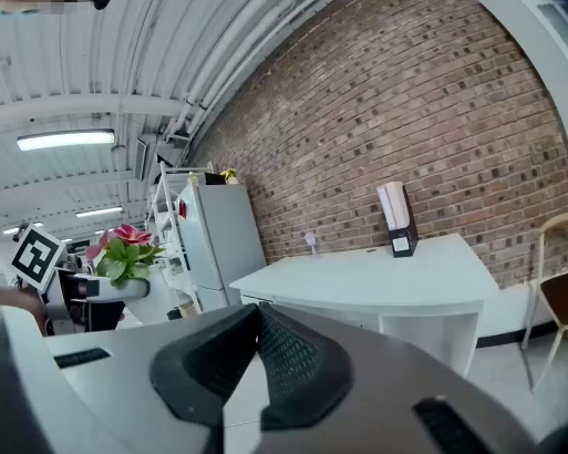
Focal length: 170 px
How far is it from the spot at (392, 324) over to the spot at (353, 138)? (in mm) Roughly is fine. Just the number. -> 983
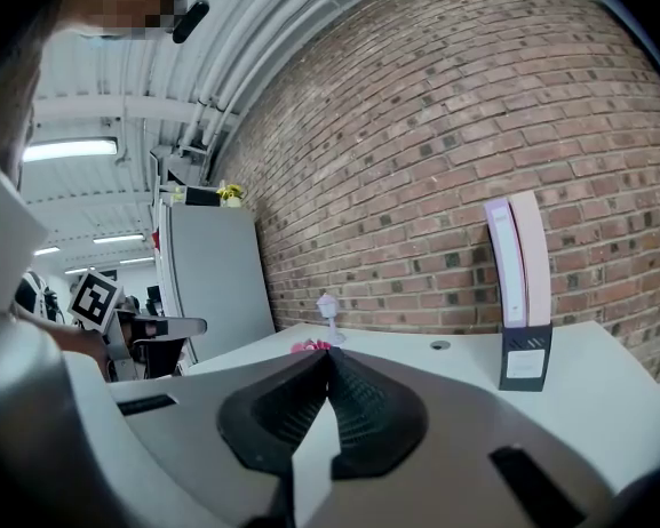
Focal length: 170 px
How far is it from the spot at (233, 255) over to the spot at (456, 360)? (in mm) Roughly is fine. Just the number. -> 1091
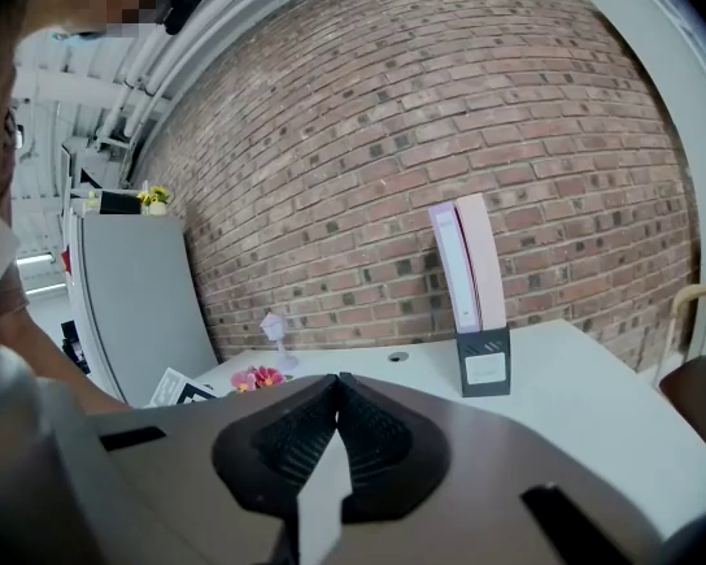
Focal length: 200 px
How far is it from the spot at (441, 105) over to the spot at (361, 351)? (in mm) Roughly is fine. Just the number. -> 784
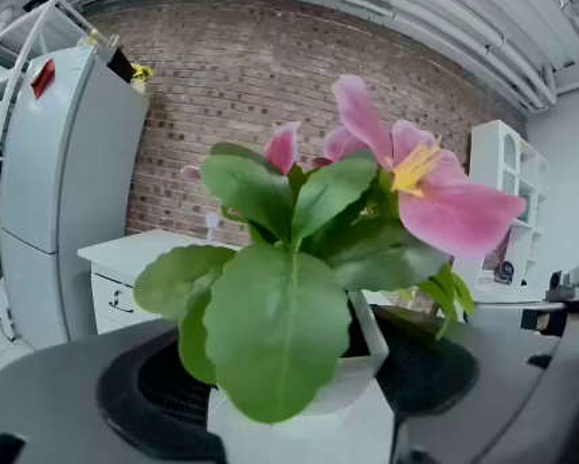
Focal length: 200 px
How far is it from the spot at (214, 26) over to the spot at (368, 23)? (in mm) Roughly is fine. Just the number. -> 1146
